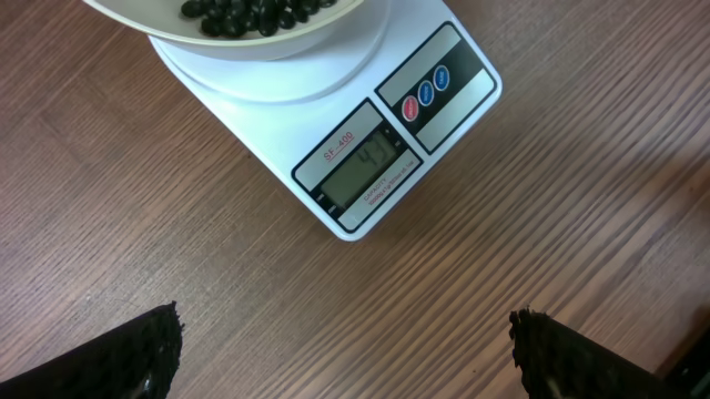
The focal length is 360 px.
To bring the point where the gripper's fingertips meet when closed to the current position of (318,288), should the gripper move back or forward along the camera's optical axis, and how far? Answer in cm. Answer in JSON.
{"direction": "forward", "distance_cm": 15.0}

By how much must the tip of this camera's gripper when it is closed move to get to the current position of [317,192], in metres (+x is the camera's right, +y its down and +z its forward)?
(-0.022, -0.039, 0.127)

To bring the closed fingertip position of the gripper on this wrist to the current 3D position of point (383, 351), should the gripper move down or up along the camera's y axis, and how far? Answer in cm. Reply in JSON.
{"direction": "down", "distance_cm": 7.3}

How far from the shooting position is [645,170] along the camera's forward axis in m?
0.276

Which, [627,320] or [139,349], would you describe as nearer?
[139,349]

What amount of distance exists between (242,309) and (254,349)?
0.029 metres

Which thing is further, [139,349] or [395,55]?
[395,55]

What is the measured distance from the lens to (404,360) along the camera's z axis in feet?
0.839

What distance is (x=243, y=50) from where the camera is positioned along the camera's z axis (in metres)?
0.140

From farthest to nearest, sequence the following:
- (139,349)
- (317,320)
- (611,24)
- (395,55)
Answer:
1. (611,24)
2. (317,320)
3. (395,55)
4. (139,349)

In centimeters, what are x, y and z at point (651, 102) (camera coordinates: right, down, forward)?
(22.8, -7.6, 27.4)

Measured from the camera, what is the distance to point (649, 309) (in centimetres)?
28.1

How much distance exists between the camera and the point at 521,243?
10.40 inches

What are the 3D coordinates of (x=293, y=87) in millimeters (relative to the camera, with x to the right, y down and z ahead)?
(-36, -65, 206)

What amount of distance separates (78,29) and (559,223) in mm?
349

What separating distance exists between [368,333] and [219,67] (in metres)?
0.194

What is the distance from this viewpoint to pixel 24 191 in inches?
8.60

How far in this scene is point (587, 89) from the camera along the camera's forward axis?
26.7 centimetres

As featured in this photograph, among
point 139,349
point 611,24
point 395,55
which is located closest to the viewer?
point 139,349

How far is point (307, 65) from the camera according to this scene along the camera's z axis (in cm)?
20.5

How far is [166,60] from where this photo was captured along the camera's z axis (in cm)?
20.5

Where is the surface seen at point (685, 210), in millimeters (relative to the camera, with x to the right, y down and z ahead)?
(260, 7, 282)

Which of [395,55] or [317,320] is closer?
[395,55]

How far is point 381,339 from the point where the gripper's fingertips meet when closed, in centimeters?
17.1

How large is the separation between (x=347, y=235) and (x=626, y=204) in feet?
0.719

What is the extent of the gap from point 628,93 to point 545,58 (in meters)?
0.074

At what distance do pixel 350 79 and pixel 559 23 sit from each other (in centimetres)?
16.9
